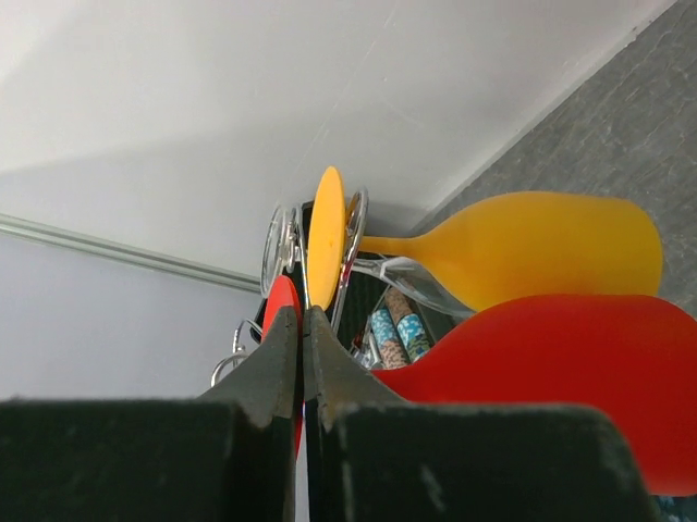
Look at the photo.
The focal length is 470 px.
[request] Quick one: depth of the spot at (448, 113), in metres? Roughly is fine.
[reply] About 0.67 m
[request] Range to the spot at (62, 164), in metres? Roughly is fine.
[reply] About 0.75 m
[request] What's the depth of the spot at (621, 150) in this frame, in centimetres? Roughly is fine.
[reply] About 51 cm
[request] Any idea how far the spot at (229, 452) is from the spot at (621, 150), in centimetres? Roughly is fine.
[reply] About 57 cm
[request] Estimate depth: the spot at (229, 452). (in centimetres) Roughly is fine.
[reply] About 3 cm
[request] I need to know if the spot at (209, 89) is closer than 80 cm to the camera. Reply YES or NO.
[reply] YES
